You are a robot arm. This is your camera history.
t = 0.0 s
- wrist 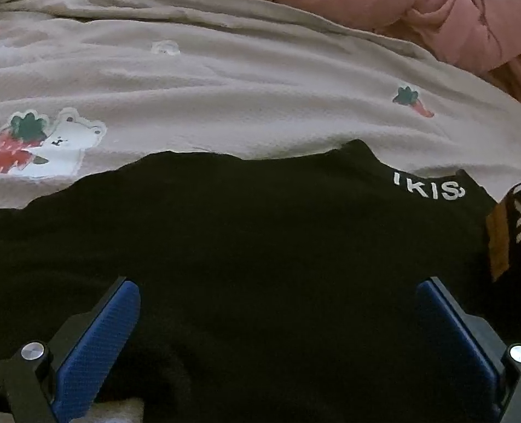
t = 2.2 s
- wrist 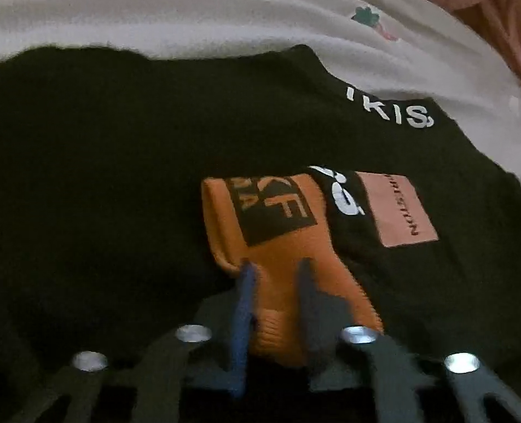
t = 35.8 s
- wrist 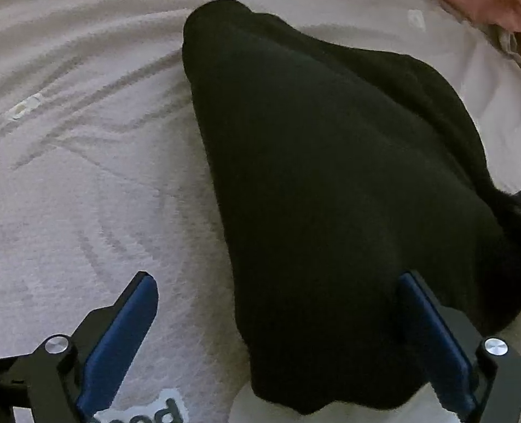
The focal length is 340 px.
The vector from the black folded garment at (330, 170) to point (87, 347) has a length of 10 cm.
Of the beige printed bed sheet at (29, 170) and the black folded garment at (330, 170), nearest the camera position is the black folded garment.
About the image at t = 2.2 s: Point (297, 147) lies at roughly 17 cm from the camera.
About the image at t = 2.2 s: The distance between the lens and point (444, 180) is 21 cm.
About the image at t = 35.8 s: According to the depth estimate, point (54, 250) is 15 cm from the camera.
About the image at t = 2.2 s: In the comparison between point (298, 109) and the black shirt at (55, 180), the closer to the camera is the black shirt at (55, 180).
